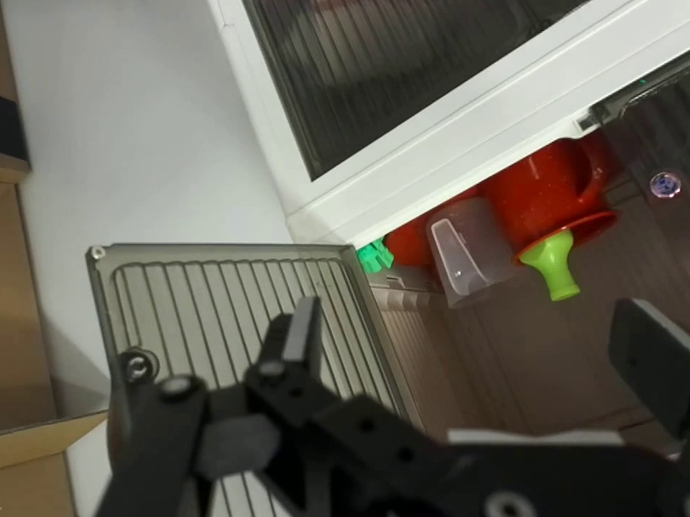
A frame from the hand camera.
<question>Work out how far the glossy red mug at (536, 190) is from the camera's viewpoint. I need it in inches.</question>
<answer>15</answer>
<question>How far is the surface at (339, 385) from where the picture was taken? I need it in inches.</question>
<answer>13</answer>
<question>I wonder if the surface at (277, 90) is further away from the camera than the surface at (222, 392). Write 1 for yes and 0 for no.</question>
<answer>1</answer>
